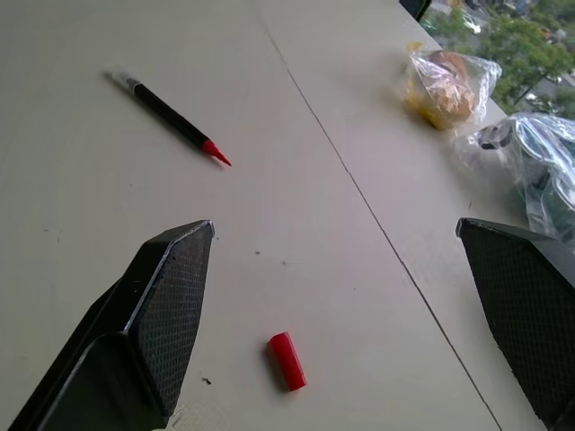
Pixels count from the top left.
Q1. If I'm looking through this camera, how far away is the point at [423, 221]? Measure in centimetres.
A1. about 33.3 cm

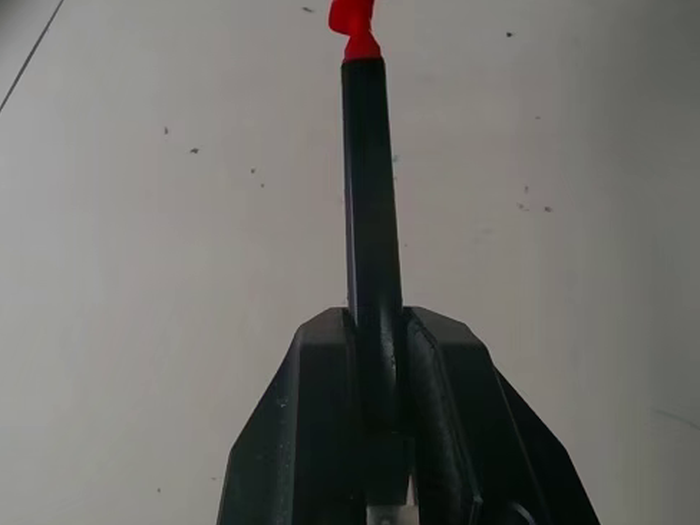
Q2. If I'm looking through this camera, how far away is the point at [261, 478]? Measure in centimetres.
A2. about 6.1 cm

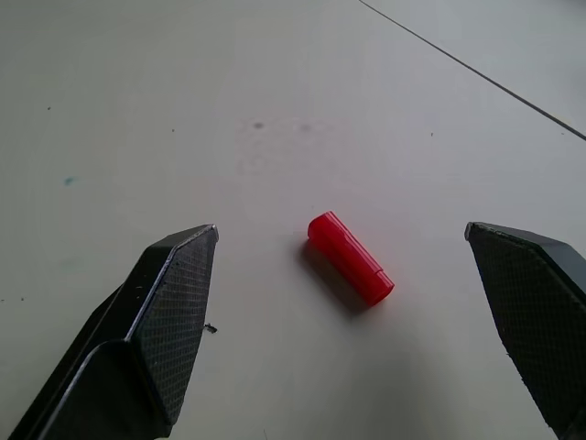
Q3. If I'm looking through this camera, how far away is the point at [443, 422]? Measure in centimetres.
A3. about 9.3 cm

